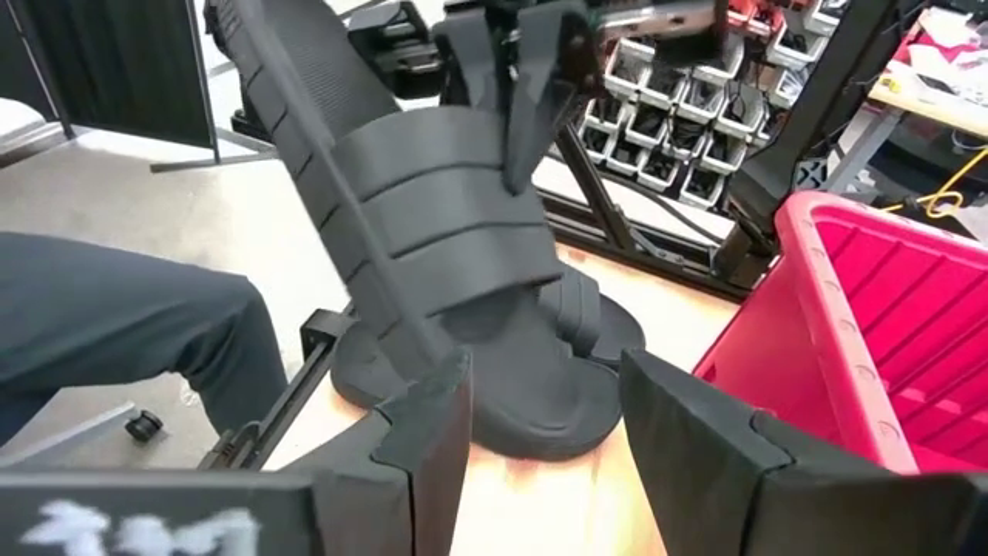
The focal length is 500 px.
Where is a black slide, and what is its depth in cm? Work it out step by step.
Location: (437, 240)
Endpoints: (333, 261), (500, 177)
Size in the image = √((500 − 333)² + (261 − 177)²) = 187 px
True size ≈ 8.7 cm
Distance = focal length × true size ÷ size in the image = 500 × 8.7 ÷ 187 = 23.3 cm
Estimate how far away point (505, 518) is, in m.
0.34
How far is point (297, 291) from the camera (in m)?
1.52
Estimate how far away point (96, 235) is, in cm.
151.5
